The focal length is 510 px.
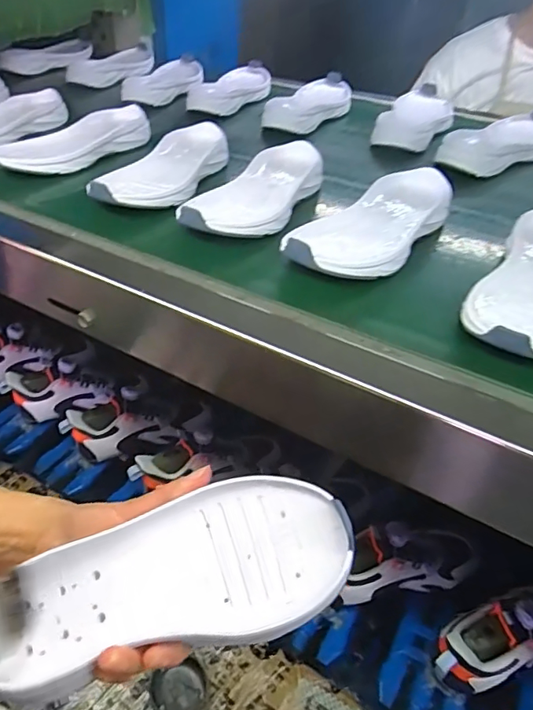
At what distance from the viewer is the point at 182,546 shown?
306 mm

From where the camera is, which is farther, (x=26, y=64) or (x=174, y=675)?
(x=26, y=64)

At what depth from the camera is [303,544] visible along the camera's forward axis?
11.28 inches

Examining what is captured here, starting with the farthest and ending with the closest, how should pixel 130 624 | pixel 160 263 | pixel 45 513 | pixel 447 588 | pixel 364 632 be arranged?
1. pixel 364 632
2. pixel 447 588
3. pixel 160 263
4. pixel 45 513
5. pixel 130 624

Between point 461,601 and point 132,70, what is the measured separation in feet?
3.261

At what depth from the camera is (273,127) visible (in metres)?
0.727

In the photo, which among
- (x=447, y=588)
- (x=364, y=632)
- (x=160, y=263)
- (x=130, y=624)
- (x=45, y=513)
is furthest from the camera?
(x=364, y=632)

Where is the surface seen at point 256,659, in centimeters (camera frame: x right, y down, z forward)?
(-1.2, 33.3, 54.6)

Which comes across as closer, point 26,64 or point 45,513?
point 45,513

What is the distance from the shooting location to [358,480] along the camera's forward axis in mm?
700

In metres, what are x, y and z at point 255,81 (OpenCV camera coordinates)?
(-0.020, -0.465, 0.872)

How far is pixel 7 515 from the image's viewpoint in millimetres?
326

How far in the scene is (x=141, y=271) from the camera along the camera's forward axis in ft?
1.449

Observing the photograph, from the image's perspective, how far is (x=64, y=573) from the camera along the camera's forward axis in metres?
0.301

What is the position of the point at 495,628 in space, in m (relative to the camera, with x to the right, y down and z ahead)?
(0.245, 0.294, 0.553)

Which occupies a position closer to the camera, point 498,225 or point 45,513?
point 45,513

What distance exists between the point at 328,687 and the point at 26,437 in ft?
1.887

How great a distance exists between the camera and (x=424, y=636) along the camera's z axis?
0.610 metres

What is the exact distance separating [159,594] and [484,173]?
0.589 metres

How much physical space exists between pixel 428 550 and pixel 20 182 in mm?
667

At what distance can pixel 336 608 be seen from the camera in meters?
0.624

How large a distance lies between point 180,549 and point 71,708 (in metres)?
0.340

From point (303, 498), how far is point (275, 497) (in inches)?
0.68
